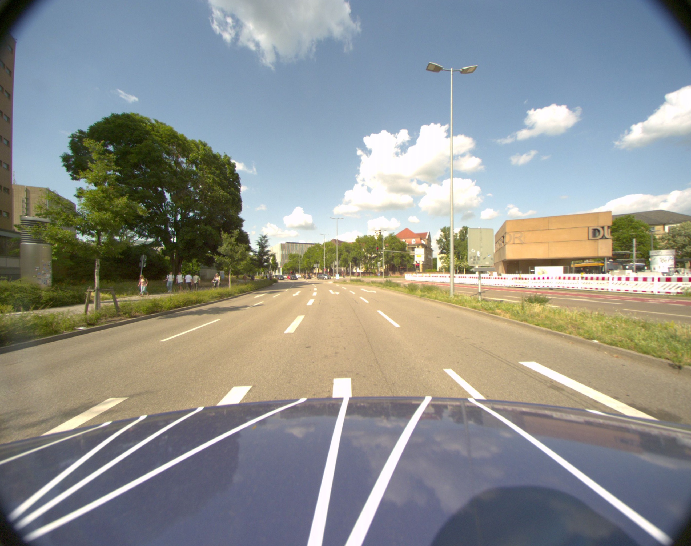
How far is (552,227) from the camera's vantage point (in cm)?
2710

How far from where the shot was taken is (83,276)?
26285 millimetres

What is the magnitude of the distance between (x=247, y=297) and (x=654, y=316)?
21.7m

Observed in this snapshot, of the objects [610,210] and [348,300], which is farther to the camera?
[610,210]

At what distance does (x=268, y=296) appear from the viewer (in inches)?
755

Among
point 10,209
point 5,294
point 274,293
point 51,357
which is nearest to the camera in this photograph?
point 51,357

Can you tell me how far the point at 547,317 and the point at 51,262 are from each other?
21.6 m

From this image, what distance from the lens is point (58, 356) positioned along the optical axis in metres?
5.47

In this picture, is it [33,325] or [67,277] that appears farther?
[67,277]

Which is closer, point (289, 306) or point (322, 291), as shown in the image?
point (289, 306)

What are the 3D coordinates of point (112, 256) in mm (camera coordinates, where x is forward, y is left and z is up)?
(8588, 8299, 673)

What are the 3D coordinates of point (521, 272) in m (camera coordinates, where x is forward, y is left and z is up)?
(31.33, -22.53, 0.45)

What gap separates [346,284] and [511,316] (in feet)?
82.2

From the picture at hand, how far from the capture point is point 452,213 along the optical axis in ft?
41.1

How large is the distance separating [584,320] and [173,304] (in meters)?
16.3

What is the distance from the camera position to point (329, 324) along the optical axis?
8100 millimetres

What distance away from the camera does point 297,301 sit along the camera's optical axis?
15.3 meters

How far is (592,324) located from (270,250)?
3095 centimetres

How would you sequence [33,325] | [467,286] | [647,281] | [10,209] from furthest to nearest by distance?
1. [10,209]
2. [467,286]
3. [647,281]
4. [33,325]

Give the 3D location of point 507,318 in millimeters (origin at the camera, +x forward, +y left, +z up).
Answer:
(7440, -4920, -1308)

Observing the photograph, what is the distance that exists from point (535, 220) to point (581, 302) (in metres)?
20.4

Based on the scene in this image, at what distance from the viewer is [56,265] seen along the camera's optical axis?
14596mm

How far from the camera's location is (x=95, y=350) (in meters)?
5.83
